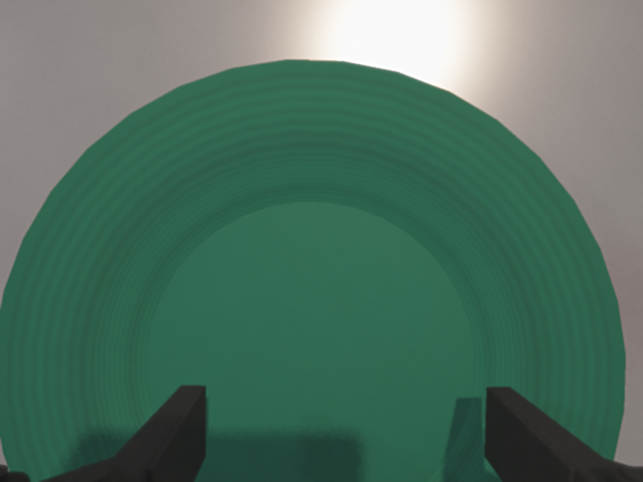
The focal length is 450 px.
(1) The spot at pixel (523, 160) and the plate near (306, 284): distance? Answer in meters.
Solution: 0.067 metres
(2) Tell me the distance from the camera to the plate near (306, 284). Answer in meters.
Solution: 0.127 metres
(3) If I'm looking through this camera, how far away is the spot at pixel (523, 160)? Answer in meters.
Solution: 0.116 metres
